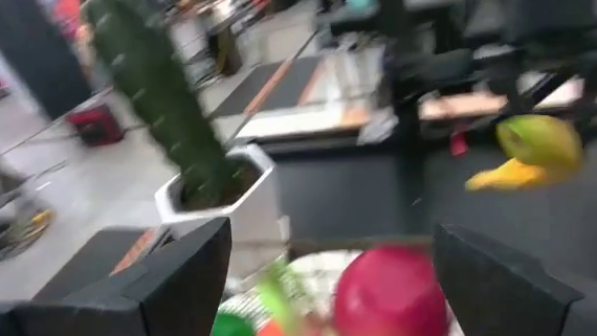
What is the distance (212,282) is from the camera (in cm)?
8.8

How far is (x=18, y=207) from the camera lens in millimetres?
2737

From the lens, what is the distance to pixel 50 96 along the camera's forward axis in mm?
4229

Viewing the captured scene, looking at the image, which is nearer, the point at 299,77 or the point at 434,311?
the point at 434,311

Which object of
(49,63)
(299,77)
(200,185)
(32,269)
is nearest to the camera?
(200,185)

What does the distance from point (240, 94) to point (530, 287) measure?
12.294 ft

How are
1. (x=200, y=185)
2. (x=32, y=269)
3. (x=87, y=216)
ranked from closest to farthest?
(x=200, y=185)
(x=32, y=269)
(x=87, y=216)

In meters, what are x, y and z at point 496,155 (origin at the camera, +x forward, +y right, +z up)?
(0.508, 0.300, 0.019)

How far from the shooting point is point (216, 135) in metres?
0.364

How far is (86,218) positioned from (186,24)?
9.518 ft

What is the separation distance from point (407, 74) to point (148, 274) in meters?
0.529

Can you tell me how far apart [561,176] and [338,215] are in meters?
0.287

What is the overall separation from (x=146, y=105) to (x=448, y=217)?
375 mm

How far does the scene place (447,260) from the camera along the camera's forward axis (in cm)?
9.4

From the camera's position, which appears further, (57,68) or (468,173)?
(57,68)

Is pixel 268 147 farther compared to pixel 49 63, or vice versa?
pixel 49 63

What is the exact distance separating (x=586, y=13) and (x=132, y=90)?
0.360 m

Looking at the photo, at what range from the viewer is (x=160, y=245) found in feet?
1.734

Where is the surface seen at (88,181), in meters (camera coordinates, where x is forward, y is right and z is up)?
(2.928, -1.821, -0.119)

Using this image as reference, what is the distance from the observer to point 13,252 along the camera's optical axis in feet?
7.563

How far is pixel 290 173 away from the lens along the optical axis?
621 mm

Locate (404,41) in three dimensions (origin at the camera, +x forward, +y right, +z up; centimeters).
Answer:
(52.9, 16.6, 19.8)

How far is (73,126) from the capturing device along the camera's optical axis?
344.8 cm
